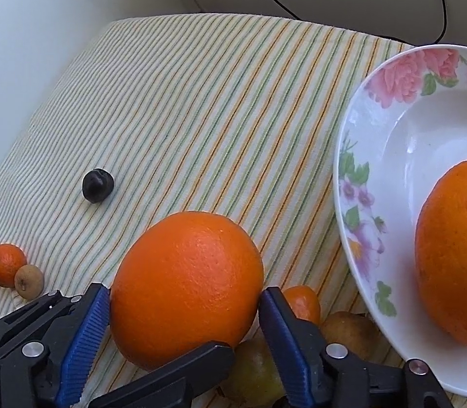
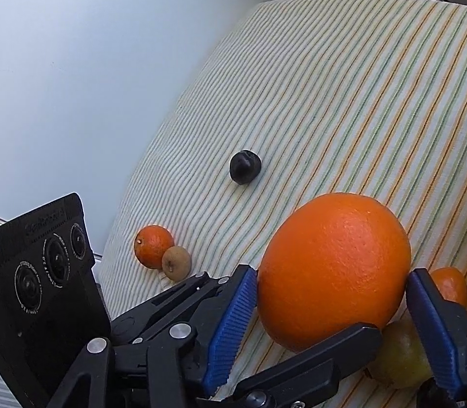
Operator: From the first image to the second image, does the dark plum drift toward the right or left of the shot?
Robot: Right.
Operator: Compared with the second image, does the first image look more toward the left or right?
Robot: Right.
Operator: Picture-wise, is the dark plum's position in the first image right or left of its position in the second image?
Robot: Left.
